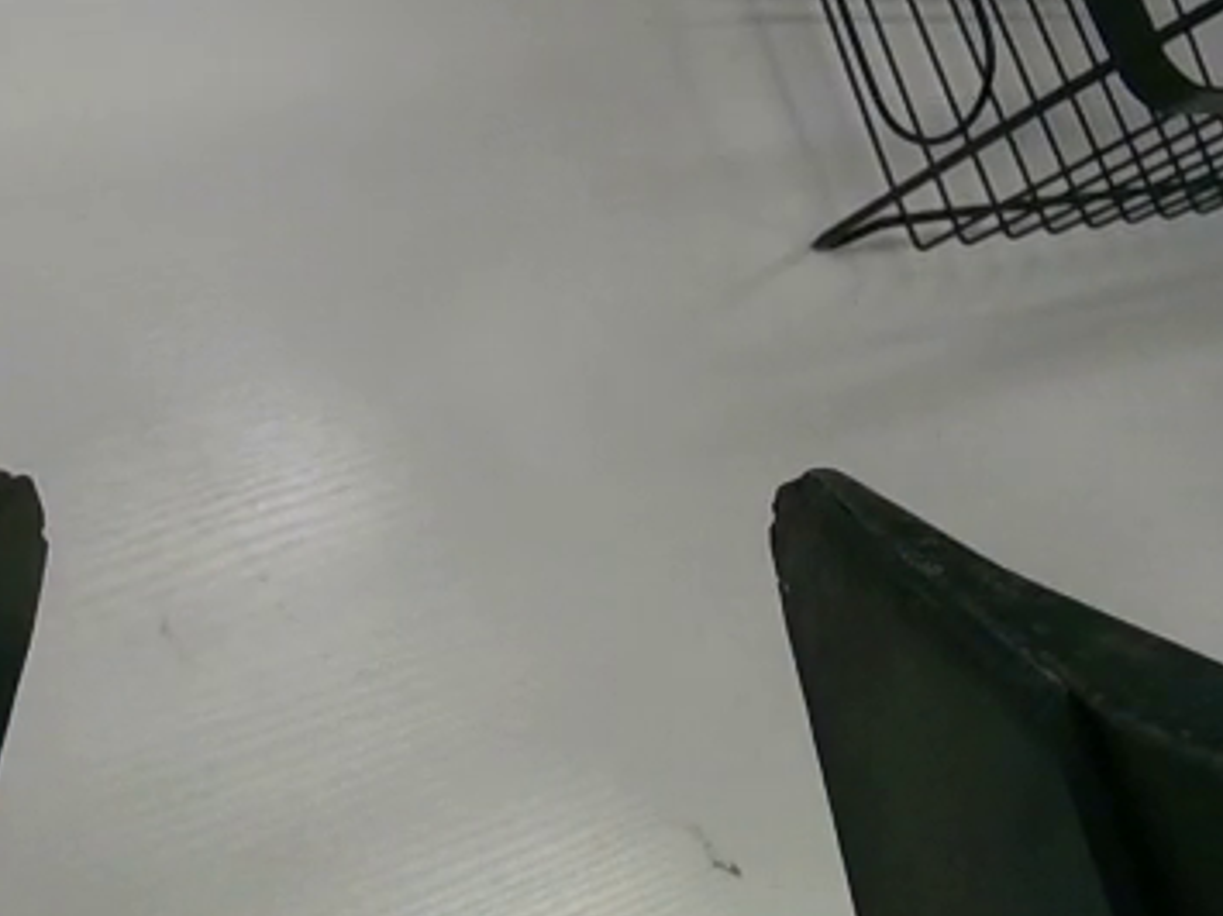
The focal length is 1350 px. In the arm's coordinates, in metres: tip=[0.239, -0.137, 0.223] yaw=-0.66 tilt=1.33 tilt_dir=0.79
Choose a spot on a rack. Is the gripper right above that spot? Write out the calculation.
Rack: pixel (1145, 63)
Where the gripper would land: (55, 726)
Offset right in the picture ≈ 0.241 m
Offset up in the picture ≈ 0.168 m
Picture right, in the arm's axes = (cos(yaw), sin(yaw)) = (cos(-0.66), sin(-0.66)) = (0.790, -0.613)
Picture up, in the arm's axes = (-sin(yaw), cos(yaw)) = (0.613, 0.790)
Move = offset right × picture right + offset up × picture up = 0.241 × (0.790, -0.613) + 0.168 × (0.613, 0.790) = (0.293, -0.015) m
Goal = tip + move = (0.239, -0.137) + (0.293, -0.015) = (0.532, -0.152) m
Length of the move = √(0.293² + (-0.015)²) = 0.293 m
Lined up (within 0.02 m)? 0.293 ≥ 0.02, so no
